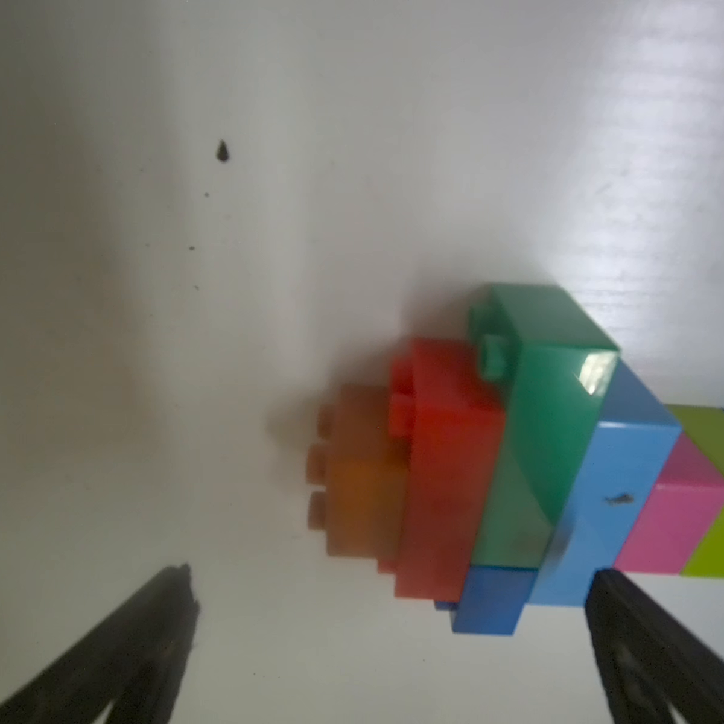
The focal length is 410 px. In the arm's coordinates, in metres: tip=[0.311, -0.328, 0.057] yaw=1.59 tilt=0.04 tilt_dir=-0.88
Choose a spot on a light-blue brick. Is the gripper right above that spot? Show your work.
Light-blue brick: pixel (623, 478)
Going straight down, the gripper lands at: (391, 558)
Gap right in the picture ≈ 0.051 m
Gap up in the picture ≈ 0.025 m
Picture right, in the arm's axes = (cos(yaw), sin(yaw)) = (cos(1.59), sin(1.59)) = (-0.019, 1.000)
Picture up, in the arm's axes = (-sin(yaw), cos(yaw)) = (-1.000, -0.019)
Move = gap right * picture right + gap up * picture up = 0.051 * (-0.019, 1.000) + 0.025 * (-1.000, -0.019) = (-0.026, 0.051) m
Target = tip + move = (0.311, -0.328) + (-0.026, 0.051) = (0.285, -0.277) m
Length of the move = sqrt((-0.026)^2 + 0.051^2) = 0.057 m
Lined up (within 0.02 m)? 0.057 >= 0.02, so no
